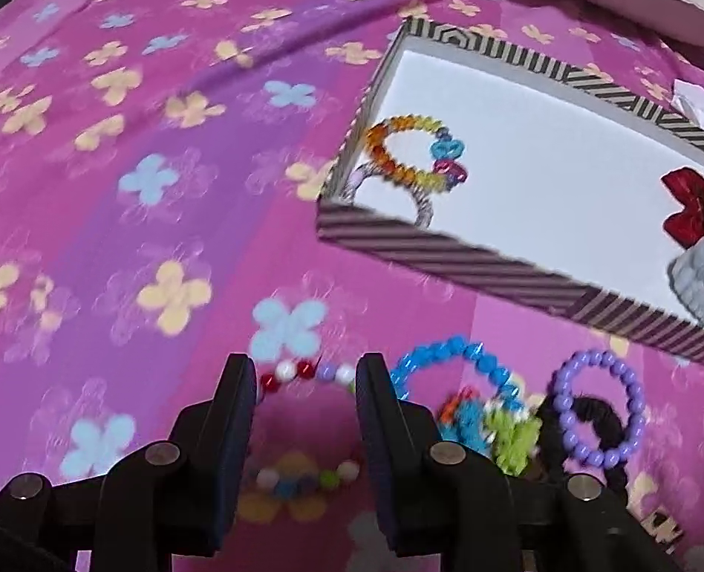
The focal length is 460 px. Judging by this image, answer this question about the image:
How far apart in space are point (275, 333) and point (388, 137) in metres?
0.161

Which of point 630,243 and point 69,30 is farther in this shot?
point 69,30

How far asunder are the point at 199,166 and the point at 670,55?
2.019ft

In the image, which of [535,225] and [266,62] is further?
[266,62]

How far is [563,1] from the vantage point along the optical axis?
1.634 ft

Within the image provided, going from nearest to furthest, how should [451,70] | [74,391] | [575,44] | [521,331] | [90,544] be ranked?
[90,544] → [74,391] → [521,331] → [451,70] → [575,44]

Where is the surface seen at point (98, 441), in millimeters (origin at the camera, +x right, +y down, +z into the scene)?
(-118, 77, 184)

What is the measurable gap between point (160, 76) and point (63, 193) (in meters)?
0.125

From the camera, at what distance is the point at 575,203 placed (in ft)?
0.961

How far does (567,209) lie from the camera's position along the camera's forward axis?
28.9 cm

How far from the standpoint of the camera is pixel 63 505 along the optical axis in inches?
2.49

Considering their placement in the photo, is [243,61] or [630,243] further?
[243,61]

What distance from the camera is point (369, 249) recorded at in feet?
0.813

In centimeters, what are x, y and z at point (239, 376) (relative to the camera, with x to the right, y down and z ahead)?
(-2.7, 2.2, 10.8)

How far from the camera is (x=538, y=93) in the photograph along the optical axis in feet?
1.169

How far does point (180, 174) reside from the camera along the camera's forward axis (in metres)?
0.272

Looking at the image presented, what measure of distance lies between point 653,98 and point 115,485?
0.566m

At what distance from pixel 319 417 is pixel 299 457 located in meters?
0.021

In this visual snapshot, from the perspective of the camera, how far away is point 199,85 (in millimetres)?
306

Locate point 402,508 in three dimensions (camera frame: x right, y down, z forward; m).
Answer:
(0.009, 0.038, 0.072)

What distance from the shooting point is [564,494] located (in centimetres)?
7.0

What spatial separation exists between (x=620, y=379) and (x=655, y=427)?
0.039 m

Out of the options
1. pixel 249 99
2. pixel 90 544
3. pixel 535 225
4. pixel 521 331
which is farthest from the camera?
pixel 249 99
